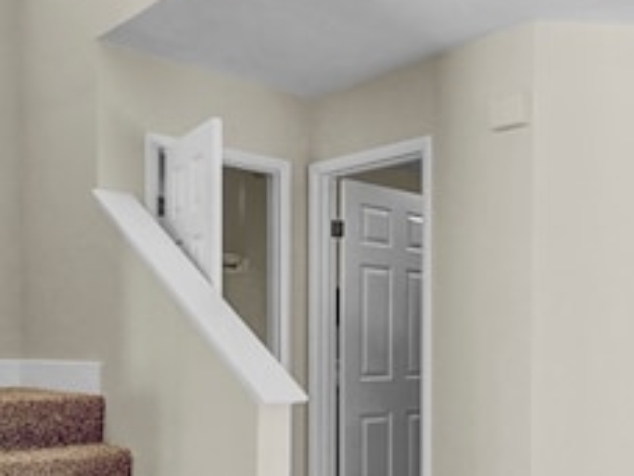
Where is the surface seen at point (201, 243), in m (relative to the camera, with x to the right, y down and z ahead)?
(-0.42, 0.04, 3.33)

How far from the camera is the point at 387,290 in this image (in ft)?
14.2

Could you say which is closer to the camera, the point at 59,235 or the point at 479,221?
the point at 479,221

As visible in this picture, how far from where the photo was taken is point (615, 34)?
3072mm

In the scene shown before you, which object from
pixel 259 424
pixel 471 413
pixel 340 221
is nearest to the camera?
pixel 259 424

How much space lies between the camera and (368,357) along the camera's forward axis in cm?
416

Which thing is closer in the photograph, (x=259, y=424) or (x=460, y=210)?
(x=259, y=424)

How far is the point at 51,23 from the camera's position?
444 cm

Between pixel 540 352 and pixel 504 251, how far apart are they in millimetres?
437

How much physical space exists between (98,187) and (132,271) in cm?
55

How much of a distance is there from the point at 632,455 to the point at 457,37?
185 centimetres

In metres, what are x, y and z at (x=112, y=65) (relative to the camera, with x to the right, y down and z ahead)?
(-0.82, -0.70, 3.89)

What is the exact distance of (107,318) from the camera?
3.66 m

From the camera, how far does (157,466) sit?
3079mm

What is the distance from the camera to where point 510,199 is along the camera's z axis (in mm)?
3128

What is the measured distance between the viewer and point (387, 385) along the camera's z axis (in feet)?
13.9

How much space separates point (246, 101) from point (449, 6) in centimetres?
133

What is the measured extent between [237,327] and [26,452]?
106 centimetres

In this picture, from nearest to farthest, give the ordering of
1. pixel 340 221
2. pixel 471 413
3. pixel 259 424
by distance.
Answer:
pixel 259 424
pixel 471 413
pixel 340 221

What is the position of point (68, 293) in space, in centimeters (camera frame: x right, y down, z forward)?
(-110, 29, 405)

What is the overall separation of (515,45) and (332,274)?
4.88 feet

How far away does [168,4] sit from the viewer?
3.40m

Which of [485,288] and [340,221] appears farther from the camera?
[340,221]
